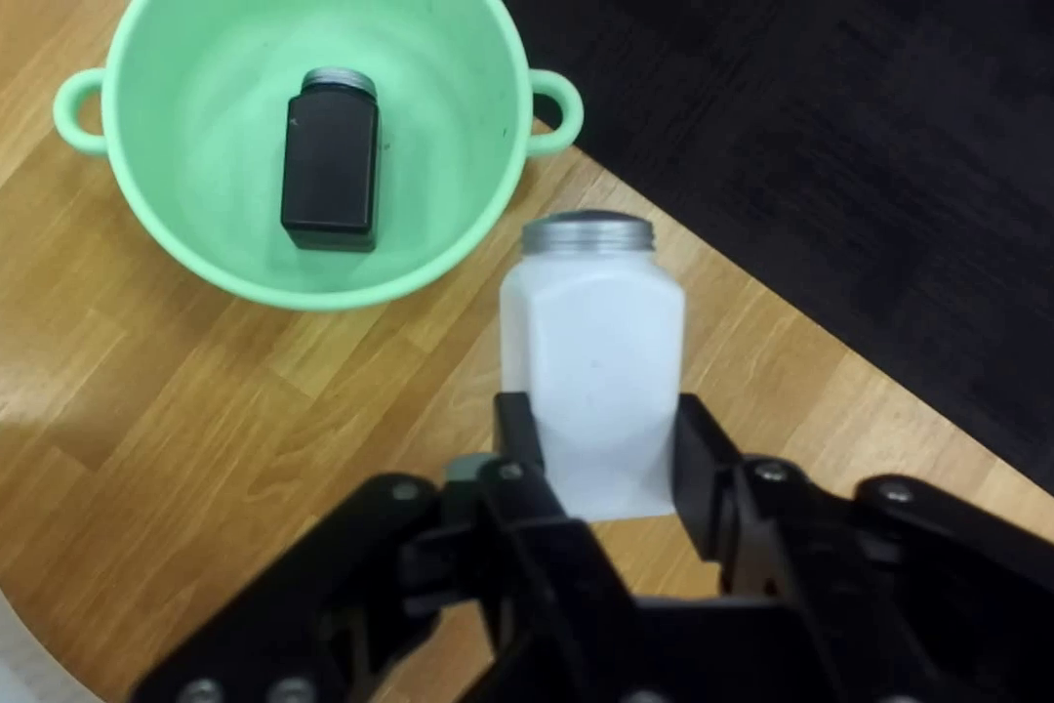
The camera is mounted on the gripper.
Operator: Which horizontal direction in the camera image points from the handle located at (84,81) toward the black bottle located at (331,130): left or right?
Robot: Right
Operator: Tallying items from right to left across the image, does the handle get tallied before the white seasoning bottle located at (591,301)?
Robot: No
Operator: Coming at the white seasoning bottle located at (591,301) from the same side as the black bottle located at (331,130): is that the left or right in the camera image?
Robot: Left
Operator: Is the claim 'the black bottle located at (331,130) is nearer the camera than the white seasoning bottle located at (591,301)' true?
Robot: No
